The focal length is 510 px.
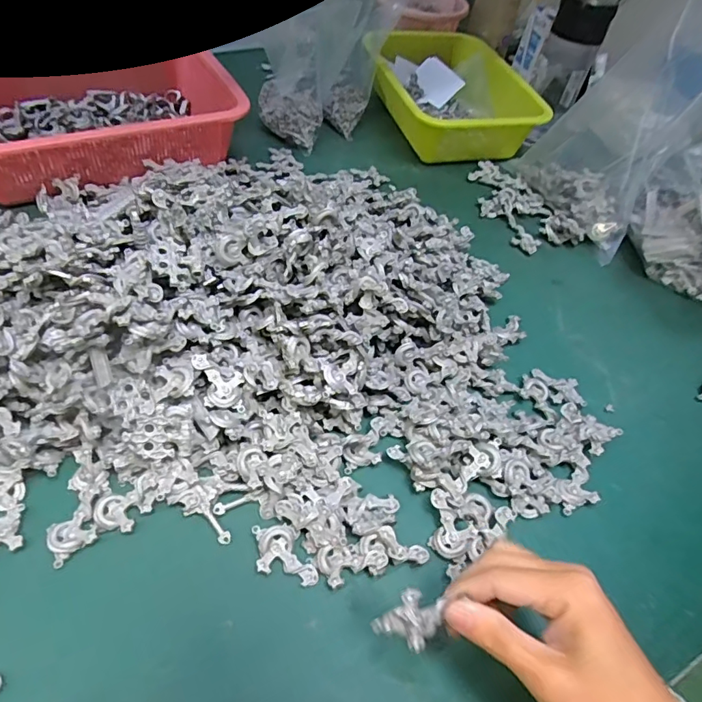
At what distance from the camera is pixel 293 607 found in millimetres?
317

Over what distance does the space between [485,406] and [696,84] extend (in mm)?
643

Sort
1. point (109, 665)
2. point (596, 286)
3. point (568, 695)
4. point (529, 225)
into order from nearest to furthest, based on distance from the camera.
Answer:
point (568, 695)
point (109, 665)
point (596, 286)
point (529, 225)

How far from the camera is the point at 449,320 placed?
43.3cm

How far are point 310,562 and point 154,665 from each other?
0.10 m

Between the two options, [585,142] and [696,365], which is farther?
[585,142]

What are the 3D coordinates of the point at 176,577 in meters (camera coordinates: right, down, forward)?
(-0.110, 0.142, 0.321)

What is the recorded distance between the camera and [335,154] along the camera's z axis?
2.214ft

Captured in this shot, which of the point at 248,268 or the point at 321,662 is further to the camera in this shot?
the point at 248,268

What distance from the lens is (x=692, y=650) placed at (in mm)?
324

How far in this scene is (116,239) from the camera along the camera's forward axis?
1.269 feet

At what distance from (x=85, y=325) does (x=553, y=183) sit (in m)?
0.56

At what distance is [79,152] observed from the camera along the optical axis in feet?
1.89

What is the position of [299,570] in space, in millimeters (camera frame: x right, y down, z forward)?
(-33, 141, 329)

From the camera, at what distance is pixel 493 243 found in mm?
594

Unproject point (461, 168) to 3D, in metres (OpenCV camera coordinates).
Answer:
(0.150, -0.247, 0.692)

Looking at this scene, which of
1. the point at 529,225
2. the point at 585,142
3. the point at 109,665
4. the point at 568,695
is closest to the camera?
the point at 568,695

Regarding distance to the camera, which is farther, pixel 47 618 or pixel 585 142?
pixel 585 142

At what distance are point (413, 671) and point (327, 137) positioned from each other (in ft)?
2.07

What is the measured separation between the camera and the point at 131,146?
60.3cm

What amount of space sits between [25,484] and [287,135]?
0.52 metres

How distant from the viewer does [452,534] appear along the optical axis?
1.139 feet

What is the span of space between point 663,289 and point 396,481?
40.8cm
